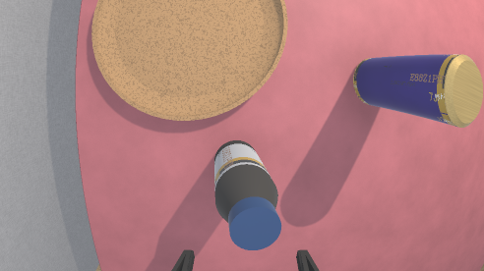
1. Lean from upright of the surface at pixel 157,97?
69 deg.
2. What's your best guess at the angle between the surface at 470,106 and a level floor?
0 deg.
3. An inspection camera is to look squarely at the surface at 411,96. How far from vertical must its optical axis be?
90 deg.
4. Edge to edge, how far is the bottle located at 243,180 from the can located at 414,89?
5 inches.
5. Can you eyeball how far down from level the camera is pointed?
76 deg.
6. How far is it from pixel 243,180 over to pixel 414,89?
6 inches.
